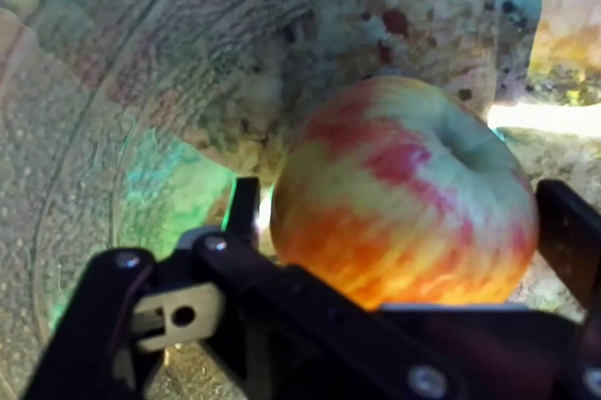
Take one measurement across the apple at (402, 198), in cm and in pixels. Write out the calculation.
Physical span ≈ 7.4 cm
Edges: (295, 138), (526, 268)
Span in the image = √((526 - 295)² + (268 - 138)²) = 265 px
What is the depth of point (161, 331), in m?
0.113
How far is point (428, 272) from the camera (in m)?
0.124
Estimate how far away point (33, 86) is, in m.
0.126
